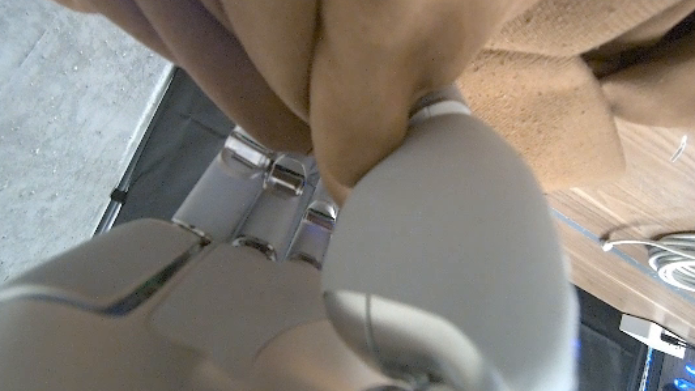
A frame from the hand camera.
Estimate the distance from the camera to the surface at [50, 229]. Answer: 51.6 centimeters
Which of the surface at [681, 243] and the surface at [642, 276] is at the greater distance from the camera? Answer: the surface at [642, 276]
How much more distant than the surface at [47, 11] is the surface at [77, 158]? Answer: 14.5 centimeters
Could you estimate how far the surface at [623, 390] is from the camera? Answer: 98.9 centimeters
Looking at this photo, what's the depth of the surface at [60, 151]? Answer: 45.0 centimeters
